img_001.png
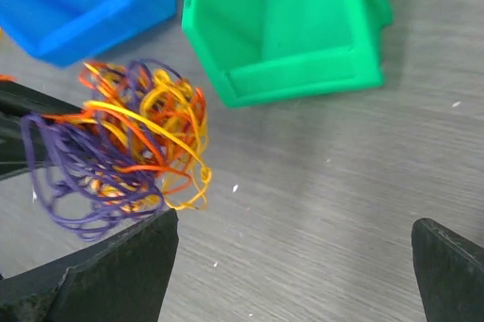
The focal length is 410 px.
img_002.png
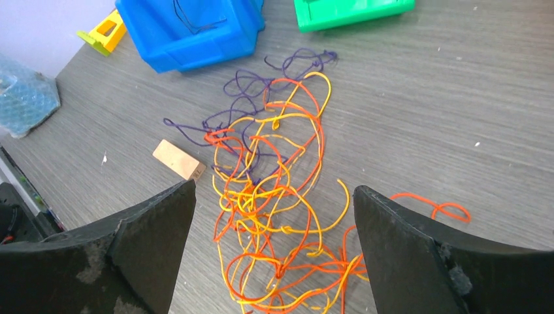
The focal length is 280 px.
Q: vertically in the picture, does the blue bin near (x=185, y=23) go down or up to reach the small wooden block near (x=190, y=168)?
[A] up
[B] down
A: [B] down
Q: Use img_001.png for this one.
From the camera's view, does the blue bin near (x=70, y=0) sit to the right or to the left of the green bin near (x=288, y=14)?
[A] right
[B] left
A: [B] left
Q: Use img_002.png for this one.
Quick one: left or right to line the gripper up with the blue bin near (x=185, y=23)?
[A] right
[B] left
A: [B] left
